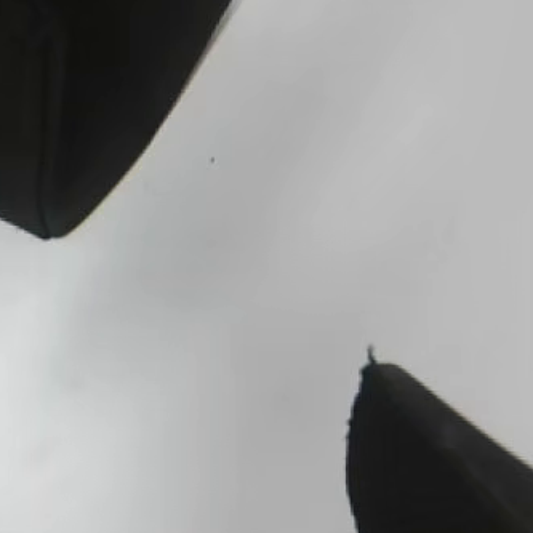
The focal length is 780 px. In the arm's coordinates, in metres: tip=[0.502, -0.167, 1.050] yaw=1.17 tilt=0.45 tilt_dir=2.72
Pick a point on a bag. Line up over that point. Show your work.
Bag: at (4, 53)
Where the gripper would land: (135, 334)
Gap right in the image ≈ -0.041 m
Gap up in the image ≈ 0.095 m
Image right, in the arm's axes = (cos(yaw), sin(yaw)) = (cos(1.17), sin(1.17)) = (0.390, 0.921)
Image up, in the arm's axes = (-sin(yaw), cos(yaw)) = (-0.921, 0.390)
Move = gap right × image right + gap up × image up = -0.041 × (0.390, 0.921) + 0.095 × (-0.921, 0.390) = (-0.103, -0.001) m
New position = tip + move = (0.502, -0.167) + (-0.103, -0.001) = (0.399, -0.168) m
Distance to move = √((-0.103)² + (-0.001)²) = 0.103 m
Lined up already (within 0.02 m)? 0.103 ≥ 0.02, so no
